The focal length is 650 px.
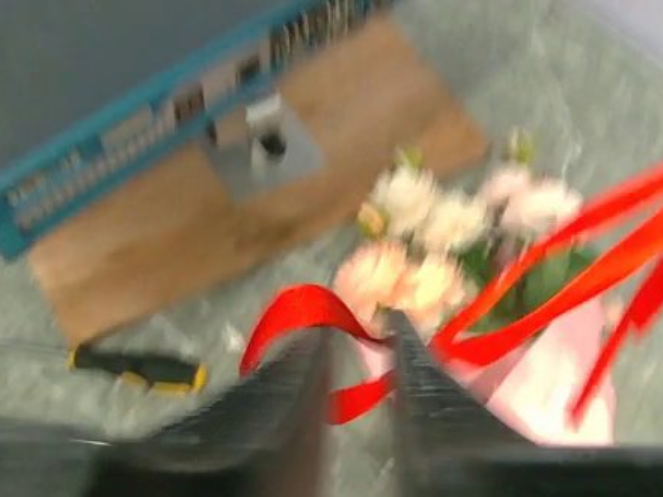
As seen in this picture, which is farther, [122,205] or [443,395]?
[122,205]

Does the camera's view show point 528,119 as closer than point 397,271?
No

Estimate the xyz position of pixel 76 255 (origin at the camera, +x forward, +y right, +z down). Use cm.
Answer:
(56.4, -21.2, 0.6)

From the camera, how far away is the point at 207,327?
55.9cm

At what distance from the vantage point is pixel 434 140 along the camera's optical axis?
67.2 centimetres

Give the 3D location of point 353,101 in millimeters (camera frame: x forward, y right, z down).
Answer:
(683, 24, -154)

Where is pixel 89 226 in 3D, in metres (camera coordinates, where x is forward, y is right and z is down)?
(0.577, -0.206, -0.019)

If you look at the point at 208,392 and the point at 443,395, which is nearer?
the point at 443,395

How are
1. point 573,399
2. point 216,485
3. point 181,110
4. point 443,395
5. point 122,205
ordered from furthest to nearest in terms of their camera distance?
point 122,205 > point 573,399 > point 181,110 > point 443,395 > point 216,485

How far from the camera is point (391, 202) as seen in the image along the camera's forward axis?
22.60 inches

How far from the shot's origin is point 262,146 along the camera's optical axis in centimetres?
58.8

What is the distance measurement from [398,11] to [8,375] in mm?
567

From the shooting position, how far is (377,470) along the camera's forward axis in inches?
20.31

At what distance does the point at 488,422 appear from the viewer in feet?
0.271

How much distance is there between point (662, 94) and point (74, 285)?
0.689m

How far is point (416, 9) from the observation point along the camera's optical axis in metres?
0.782

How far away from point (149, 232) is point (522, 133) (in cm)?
40.6

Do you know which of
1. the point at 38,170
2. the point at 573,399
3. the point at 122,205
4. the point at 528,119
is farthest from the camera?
the point at 528,119

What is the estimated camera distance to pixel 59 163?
25.2 cm

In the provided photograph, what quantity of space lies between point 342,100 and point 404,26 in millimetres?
155

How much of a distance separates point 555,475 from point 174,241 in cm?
56.8

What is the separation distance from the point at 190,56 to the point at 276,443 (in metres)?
0.232

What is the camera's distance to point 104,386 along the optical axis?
0.526 meters
